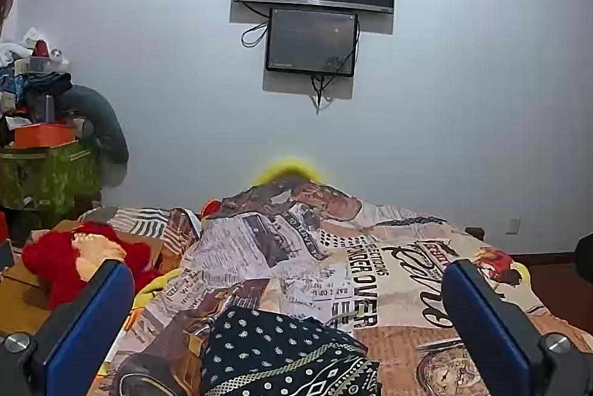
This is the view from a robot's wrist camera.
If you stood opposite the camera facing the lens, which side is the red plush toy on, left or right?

right

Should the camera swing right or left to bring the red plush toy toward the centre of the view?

left

